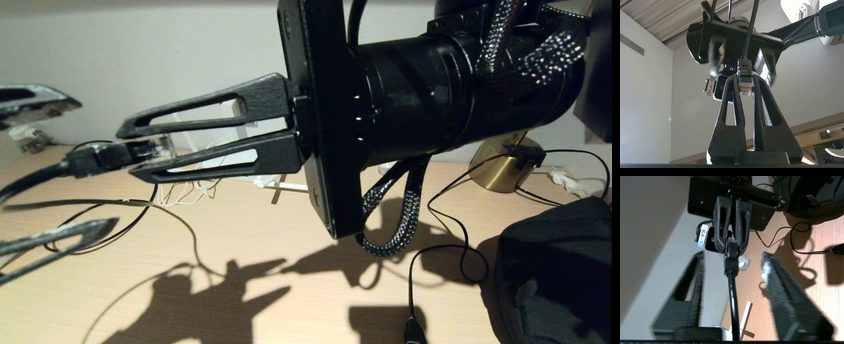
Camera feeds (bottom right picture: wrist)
What's the distance from my viewpoint to the point at [668, 228]? No need to be exact.
Answer:
Roughly 58cm.
Find the depth of the plug near [843, 249]. No need to be exact.
Answer:
The camera is 41cm from the plug near [843, 249].
depth from camera for the point at [642, 309]
No need to be exact.
Answer:
Depth: 47cm.
Distance from camera to the point at [751, 281]: does it exceed 40cm? Write 1 for yes and 0 for no.
Answer:
1
